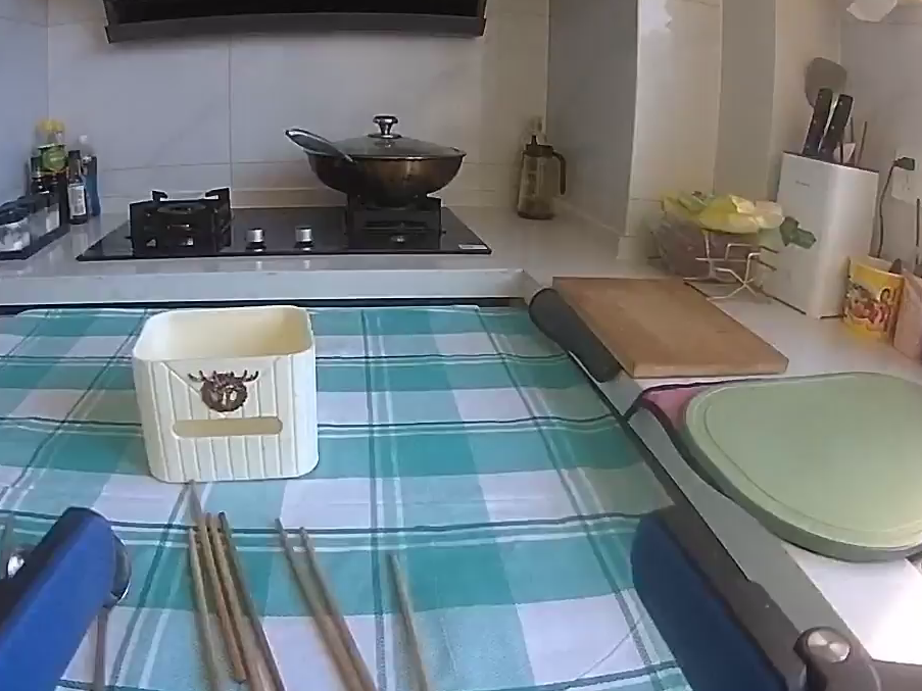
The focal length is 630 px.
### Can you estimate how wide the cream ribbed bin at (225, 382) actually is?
6.2 in.

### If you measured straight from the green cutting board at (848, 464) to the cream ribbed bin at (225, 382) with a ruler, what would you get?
22.1 in.

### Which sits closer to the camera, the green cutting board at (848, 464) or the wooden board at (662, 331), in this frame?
The green cutting board.

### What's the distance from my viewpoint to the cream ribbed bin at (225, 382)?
20.7 in.

